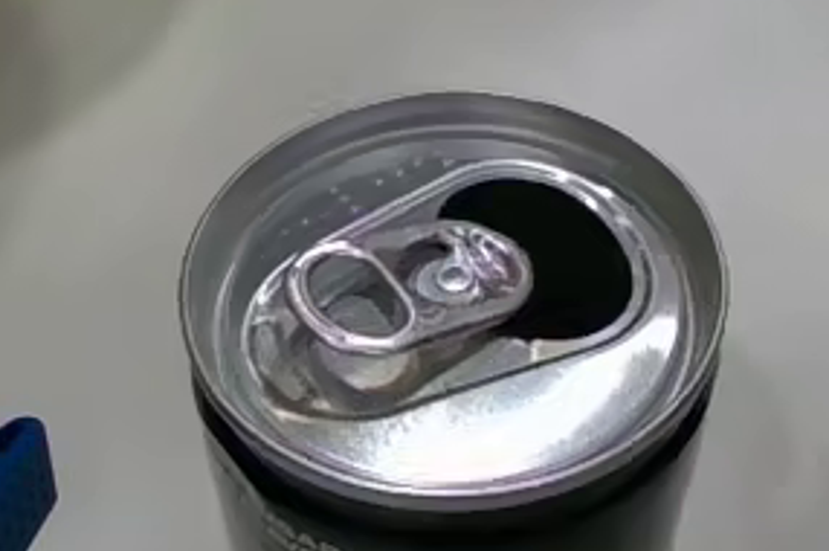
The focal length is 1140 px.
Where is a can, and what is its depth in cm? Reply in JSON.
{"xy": [450, 421], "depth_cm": 9.8}
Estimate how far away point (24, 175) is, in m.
0.27
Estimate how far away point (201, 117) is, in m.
0.29
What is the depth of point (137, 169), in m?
0.27
